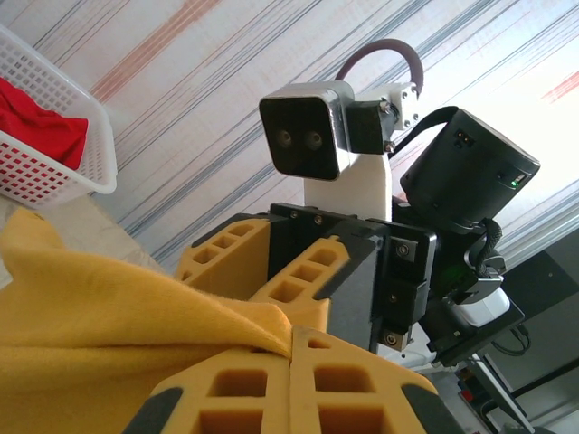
Is the cloth at (109, 316) less than 8 inches out from the lens? Answer: yes
Is the spot at pixel (326, 364) less than 2 inches out from the lens? Answer: no
Is the spot at pixel (344, 389) less than 6.7 inches out from the lens? Answer: yes
Is the spot at pixel (288, 76) less than 40 inches out from the lens? Answer: yes
Is the spot at pixel (377, 397) less than 4 inches out from the lens? Answer: yes
Is the spot at pixel (224, 98) less than 40 inches out from the lens? Answer: yes
How far is the spot at pixel (344, 389) to the spot at pixel (288, 76), in inches? A rough figure will do. Number only. Answer: 25
